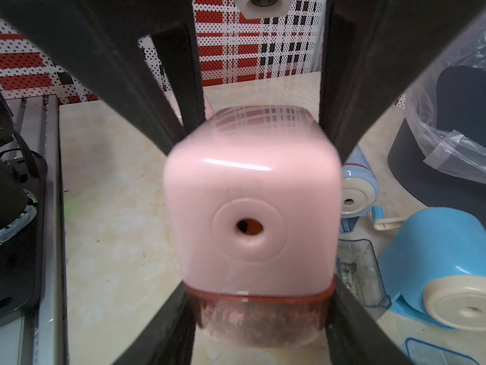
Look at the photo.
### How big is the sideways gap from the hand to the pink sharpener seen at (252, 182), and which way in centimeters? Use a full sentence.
Relative to the jaws, the side-to-side position of the pink sharpener seen at (252, 182) is 0.2 cm left.

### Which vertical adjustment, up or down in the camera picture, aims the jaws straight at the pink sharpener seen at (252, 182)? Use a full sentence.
To be aimed dead at the pink sharpener seen at (252, 182), I should move in my camera view up.

